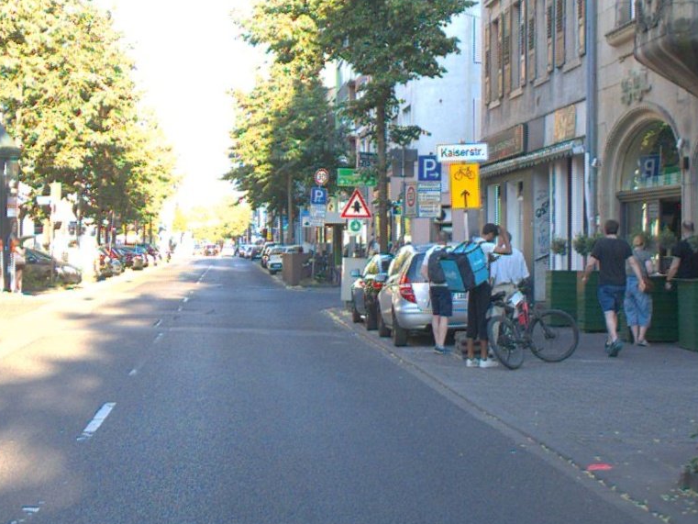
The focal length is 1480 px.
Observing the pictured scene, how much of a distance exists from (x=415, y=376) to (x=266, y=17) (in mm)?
16446

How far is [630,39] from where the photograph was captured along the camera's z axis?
1046 inches

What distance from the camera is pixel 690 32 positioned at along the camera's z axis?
21.1 meters

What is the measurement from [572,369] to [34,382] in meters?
6.67

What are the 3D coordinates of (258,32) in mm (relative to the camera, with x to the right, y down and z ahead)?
(-2021, -4859, 32840)

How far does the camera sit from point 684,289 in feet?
73.6

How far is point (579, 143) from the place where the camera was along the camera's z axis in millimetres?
29822

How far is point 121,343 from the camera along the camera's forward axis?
23.5 meters

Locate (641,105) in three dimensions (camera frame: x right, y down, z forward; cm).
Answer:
(509, -261, 2620)

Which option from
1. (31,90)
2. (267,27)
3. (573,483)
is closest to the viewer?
(573,483)

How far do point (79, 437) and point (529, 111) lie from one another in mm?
24596

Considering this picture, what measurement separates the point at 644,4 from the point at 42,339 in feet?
36.7

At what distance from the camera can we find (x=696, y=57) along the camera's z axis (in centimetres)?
2135

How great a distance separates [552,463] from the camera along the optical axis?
430 inches

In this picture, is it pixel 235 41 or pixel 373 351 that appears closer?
pixel 373 351

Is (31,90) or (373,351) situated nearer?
(373,351)

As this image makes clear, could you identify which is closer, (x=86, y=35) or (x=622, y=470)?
(x=622, y=470)

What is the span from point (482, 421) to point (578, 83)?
17.9 metres

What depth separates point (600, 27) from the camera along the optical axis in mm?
28888

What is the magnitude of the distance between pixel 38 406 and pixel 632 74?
15.6 m

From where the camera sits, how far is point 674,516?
28.9ft

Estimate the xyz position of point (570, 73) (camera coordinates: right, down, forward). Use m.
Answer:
(4.60, -3.74, 31.25)

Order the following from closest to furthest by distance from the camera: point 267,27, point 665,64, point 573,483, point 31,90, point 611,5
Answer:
point 573,483
point 665,64
point 611,5
point 267,27
point 31,90
